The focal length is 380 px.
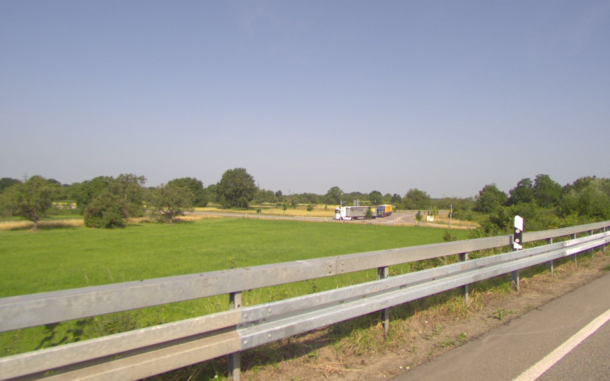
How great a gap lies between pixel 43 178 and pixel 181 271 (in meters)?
46.1

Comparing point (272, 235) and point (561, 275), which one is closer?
point (561, 275)

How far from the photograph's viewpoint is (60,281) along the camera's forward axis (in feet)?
92.3

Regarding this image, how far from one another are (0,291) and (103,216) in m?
51.0

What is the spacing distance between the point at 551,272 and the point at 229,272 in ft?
94.8

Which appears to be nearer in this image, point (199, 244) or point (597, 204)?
point (597, 204)

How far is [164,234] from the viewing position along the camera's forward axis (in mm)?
63962

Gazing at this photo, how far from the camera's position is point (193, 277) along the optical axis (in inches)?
1236

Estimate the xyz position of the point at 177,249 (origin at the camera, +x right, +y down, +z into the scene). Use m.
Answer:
(-15.66, 7.03, 47.17)

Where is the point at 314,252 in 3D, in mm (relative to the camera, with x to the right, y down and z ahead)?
(1221, 7446, 47955)

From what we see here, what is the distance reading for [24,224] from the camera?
69.1m

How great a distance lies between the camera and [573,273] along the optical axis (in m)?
8.80

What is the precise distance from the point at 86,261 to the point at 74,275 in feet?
25.2

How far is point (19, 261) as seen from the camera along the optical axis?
36.3 m

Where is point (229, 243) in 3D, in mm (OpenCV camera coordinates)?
(-10682, 7280, 54049)

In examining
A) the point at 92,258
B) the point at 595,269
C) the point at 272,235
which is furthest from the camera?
the point at 272,235

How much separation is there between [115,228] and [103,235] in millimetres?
15179

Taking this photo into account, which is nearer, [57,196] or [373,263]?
[373,263]

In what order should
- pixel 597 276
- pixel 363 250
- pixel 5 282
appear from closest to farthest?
pixel 597 276 → pixel 5 282 → pixel 363 250

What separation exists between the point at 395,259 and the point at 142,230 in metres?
45.6

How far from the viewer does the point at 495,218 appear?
2666 cm

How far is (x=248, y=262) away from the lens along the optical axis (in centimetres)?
3952

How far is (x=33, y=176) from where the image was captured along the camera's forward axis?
6507cm
